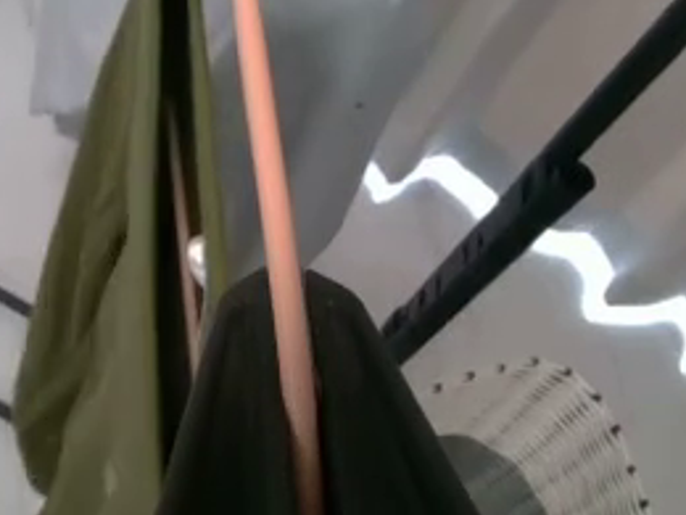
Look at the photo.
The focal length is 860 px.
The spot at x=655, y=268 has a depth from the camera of 1524 mm.
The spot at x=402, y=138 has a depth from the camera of 1502 mm.
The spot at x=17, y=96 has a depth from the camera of 1299 mm.
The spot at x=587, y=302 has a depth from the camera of 1532 mm.
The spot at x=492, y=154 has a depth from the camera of 1466 mm.
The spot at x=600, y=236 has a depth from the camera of 1514 mm.
